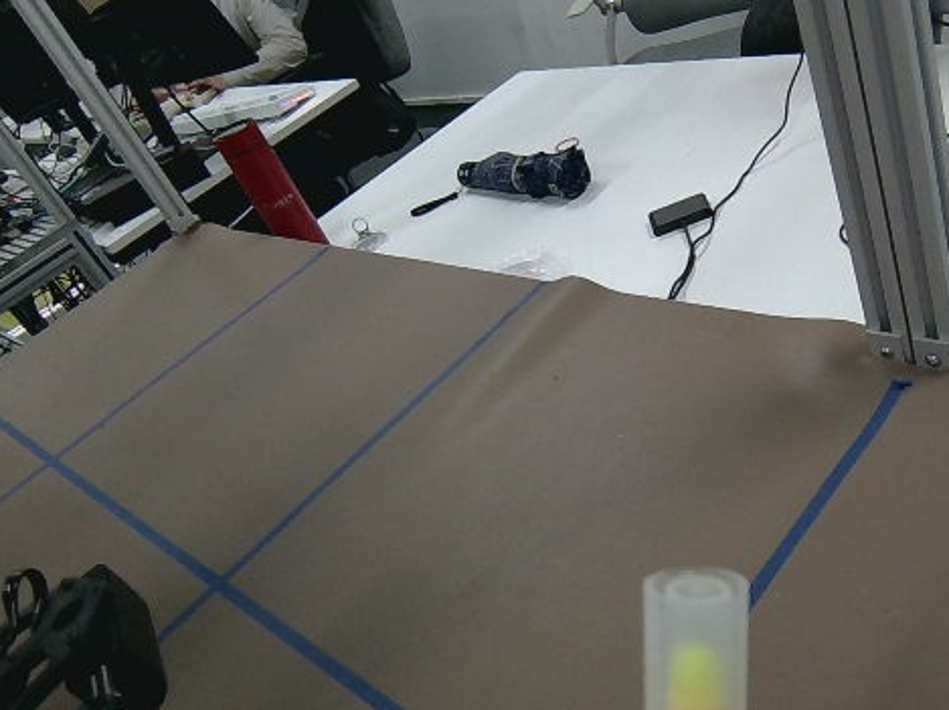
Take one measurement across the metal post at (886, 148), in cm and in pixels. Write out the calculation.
True size ~ 6.6 cm
Endpoints: (830, 158), (946, 139)
Apparent size = sqrt((946 - 830)**2 + (158 - 139)**2) = 118 px
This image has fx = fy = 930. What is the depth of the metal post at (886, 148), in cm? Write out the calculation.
Depth = focal length * true size / apparent size = 930 * 6.6 / 118 = 52.0 cm
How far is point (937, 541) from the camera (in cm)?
52.0
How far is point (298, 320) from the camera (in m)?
1.04
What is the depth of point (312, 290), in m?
1.08
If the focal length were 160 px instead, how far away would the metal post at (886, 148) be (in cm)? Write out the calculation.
Depth = focal length * true size / apparent size = 160 * 6.6 / 118 = 8.9 cm
